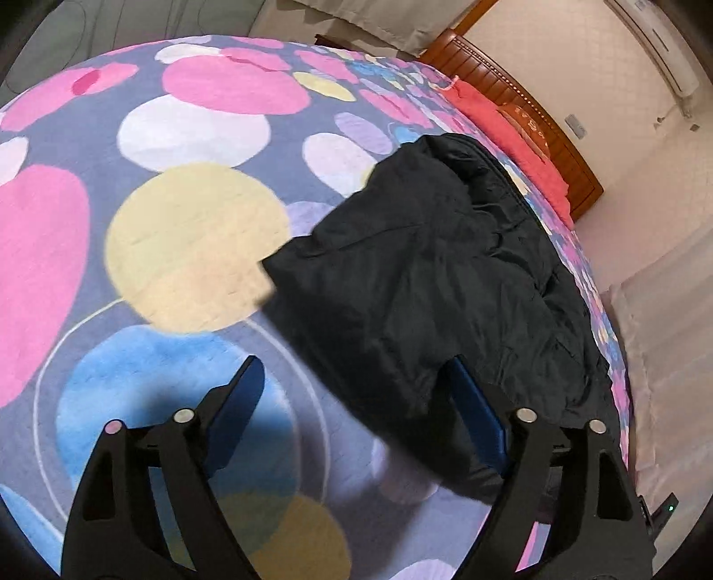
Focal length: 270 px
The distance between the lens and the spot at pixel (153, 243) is 0.110 meters.
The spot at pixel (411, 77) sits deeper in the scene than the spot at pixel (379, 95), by 0.424 meters.
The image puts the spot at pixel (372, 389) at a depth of 0.114 meters.
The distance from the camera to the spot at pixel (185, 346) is 0.101 meters.
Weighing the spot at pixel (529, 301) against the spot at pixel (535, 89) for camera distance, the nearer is the spot at pixel (529, 301).
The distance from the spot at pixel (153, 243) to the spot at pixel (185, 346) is 0.057 meters.
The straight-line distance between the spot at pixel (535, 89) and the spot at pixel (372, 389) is 1.911 meters.
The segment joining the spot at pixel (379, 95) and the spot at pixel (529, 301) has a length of 0.478 meters.
